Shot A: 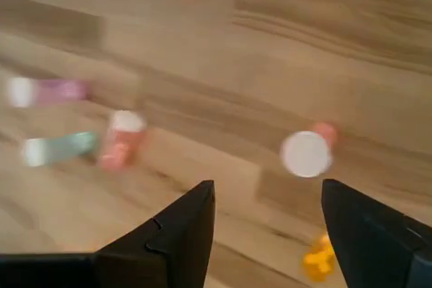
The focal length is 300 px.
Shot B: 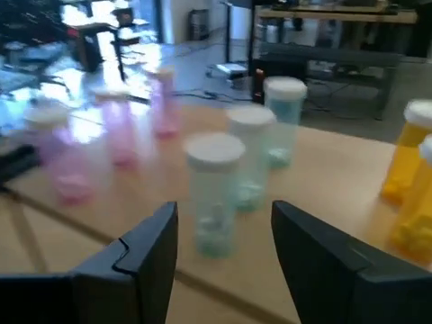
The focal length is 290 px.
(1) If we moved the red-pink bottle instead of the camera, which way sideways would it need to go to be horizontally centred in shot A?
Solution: left
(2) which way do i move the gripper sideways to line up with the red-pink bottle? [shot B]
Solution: left
